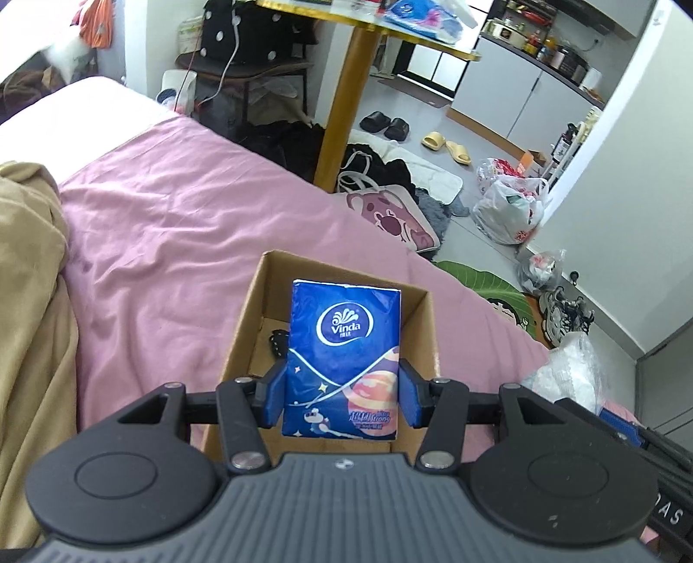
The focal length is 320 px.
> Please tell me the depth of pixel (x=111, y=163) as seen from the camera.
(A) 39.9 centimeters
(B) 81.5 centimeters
A
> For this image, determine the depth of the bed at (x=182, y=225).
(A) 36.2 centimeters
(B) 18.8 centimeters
A
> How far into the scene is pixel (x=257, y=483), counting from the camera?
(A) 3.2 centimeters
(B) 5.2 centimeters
B
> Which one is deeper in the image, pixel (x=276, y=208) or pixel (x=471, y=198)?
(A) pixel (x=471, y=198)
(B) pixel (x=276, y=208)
A
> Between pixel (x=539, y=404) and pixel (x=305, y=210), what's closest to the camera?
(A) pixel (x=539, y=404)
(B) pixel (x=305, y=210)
A
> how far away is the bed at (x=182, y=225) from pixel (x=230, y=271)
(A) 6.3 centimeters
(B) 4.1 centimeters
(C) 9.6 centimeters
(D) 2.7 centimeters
C
